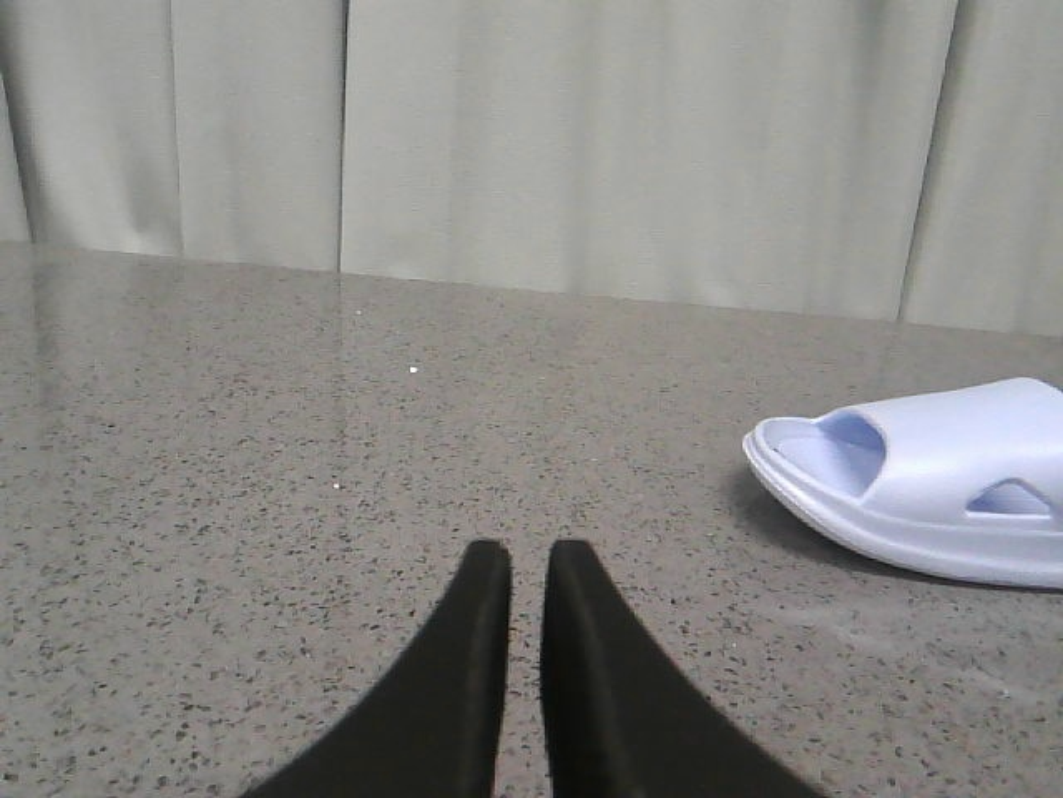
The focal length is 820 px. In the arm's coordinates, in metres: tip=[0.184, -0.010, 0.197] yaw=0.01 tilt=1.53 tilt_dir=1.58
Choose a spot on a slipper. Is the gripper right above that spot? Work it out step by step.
Slipper: pixel (932, 482)
Spot straight below the gripper: below the picture
Offset right in the picture ≈ 0.151 m
Offset up in the picture ≈ 0.159 m
Picture right, in the arm's axes = (cos(yaw), sin(yaw)) = (cos(0.01), sin(0.01)) = (1.000, 0.010)
Picture up, in the arm's axes = (-sin(yaw), cos(yaw)) = (-0.010, 1.000)
Move = offset right × picture right + offset up × picture up = 0.151 × (1.000, 0.010) + 0.159 × (-0.010, 1.000) = (0.149, 0.161) m
Goal = tip + move = (0.184, -0.010) + (0.149, 0.161) = (0.333, 0.151) m
Length of the move = √(0.149² + 0.161²) = 0.219 m
Lined up (within 0.02 m)? 0.219 ≥ 0.02, so no
